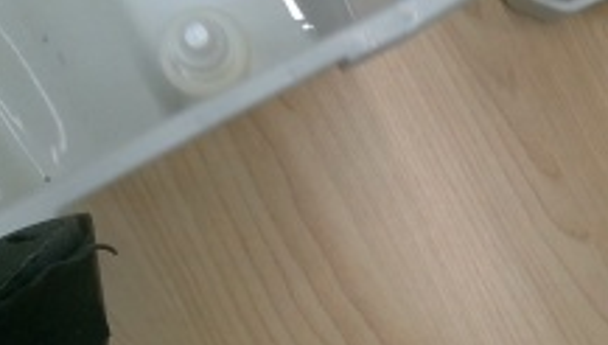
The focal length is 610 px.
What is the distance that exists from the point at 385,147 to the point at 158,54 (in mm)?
102

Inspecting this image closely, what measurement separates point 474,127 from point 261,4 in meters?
0.11

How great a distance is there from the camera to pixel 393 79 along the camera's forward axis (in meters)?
0.27

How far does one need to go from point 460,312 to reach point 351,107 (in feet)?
0.34

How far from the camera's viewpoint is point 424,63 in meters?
0.27

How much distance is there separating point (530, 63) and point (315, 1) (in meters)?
0.10

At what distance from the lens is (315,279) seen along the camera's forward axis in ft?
0.87

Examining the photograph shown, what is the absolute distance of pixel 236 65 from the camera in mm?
259

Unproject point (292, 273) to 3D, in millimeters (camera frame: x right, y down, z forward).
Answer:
(-4, 44, 265)

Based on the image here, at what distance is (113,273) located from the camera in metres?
0.26

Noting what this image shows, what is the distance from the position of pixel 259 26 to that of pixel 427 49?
2.87 inches

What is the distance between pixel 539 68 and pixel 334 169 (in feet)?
0.34

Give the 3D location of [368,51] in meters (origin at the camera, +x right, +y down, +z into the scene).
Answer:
(0.014, -0.026, 0.131)

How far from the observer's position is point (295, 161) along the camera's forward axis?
0.26 m

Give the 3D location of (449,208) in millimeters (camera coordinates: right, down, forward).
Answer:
(66, 16, 269)

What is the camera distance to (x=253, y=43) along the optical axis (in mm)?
259

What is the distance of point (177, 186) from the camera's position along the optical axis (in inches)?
10.22

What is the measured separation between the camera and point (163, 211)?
0.851ft
